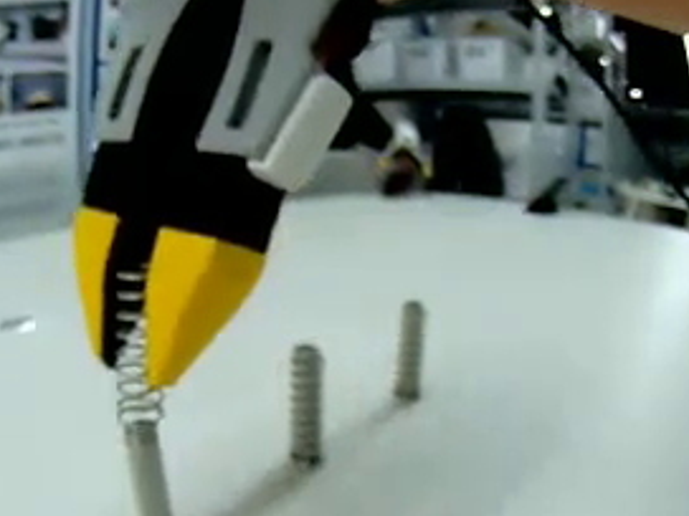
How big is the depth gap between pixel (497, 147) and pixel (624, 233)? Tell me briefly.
Around 101.8 cm deeper.
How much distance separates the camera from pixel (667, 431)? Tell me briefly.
Roughly 26.8 cm.
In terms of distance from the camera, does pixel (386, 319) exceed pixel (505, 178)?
no
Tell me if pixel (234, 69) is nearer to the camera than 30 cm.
yes
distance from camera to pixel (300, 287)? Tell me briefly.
The camera is 55.0 cm from pixel (300, 287).
